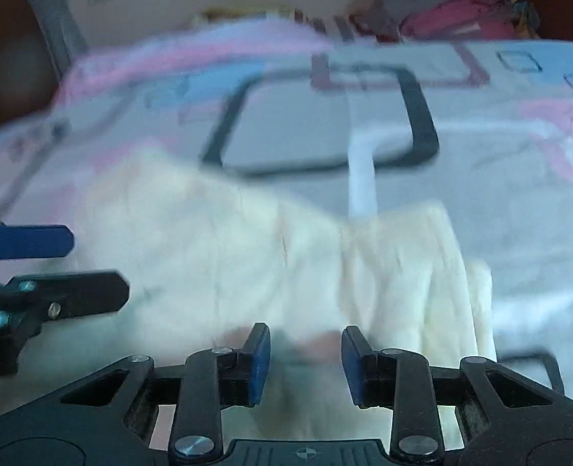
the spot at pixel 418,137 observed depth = 37.5 cm
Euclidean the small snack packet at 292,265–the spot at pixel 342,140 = small snack packet not found
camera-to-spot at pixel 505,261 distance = 25.5 cm
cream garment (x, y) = 255,238
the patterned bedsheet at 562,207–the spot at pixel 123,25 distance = 210.0 cm
